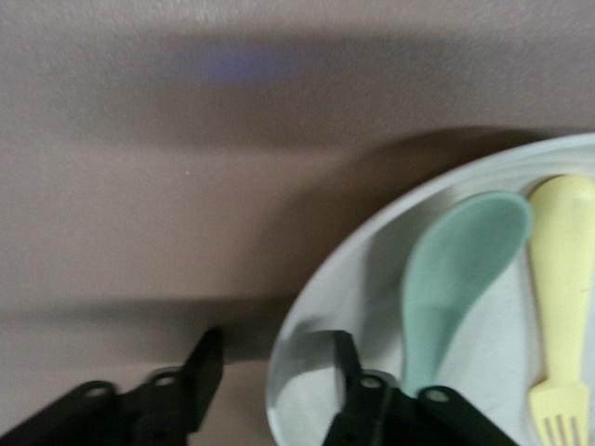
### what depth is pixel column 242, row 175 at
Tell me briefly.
Looks like 5 inches.

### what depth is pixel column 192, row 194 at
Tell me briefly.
Looks like 5 inches.

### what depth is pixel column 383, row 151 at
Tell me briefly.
Looks like 5 inches.

